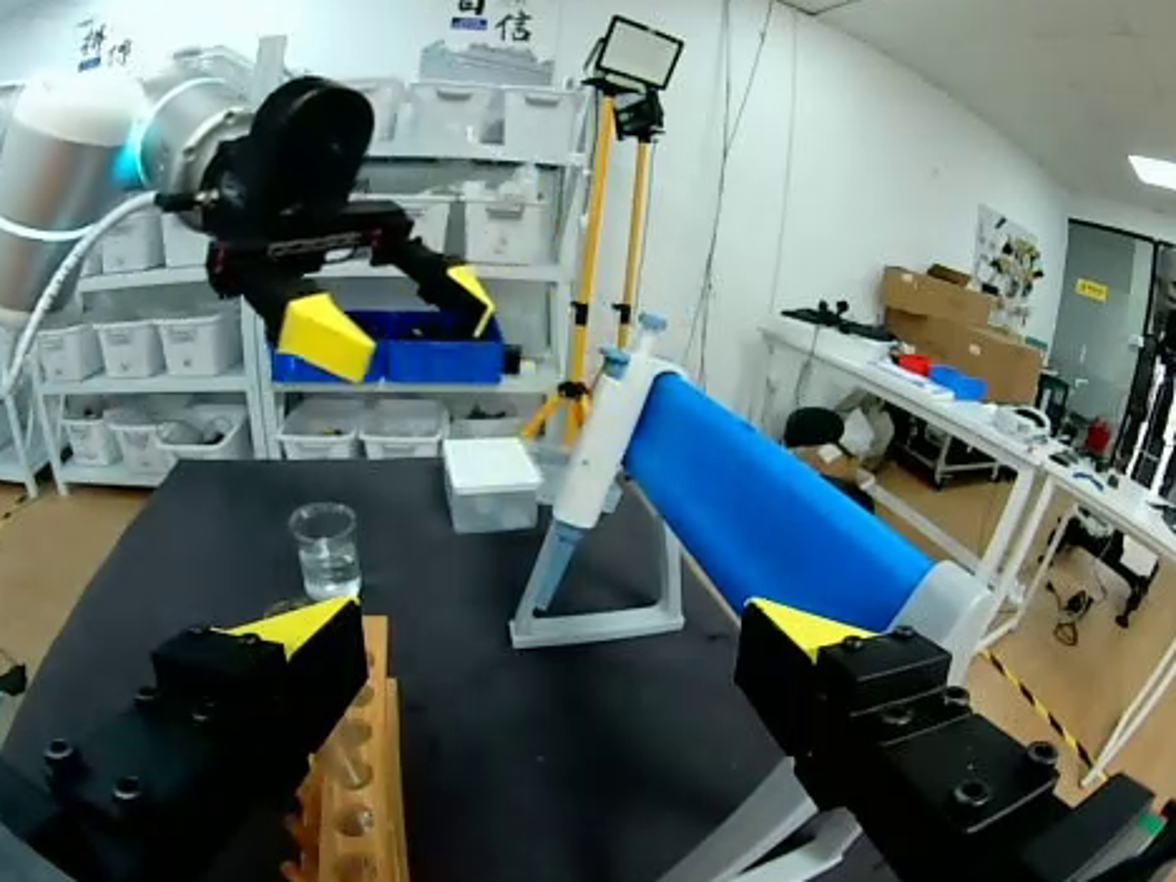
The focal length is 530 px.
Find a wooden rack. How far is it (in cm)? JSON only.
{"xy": [358, 838], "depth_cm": 18.6}
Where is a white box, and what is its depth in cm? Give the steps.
Pixel: (493, 478)
Edges: (446, 486), (541, 486)
Span in pixels = 541 - 446 = 95 px
Actual span ≈ 11.0 cm
Distance from the camera = focal length · actual span / span in pixels = 530 · 11.0 / 95 = 61.4 cm
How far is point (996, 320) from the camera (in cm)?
319.2
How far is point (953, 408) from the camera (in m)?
1.443
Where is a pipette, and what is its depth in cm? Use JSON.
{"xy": [581, 473], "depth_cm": 33.9}
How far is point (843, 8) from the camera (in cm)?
192.2
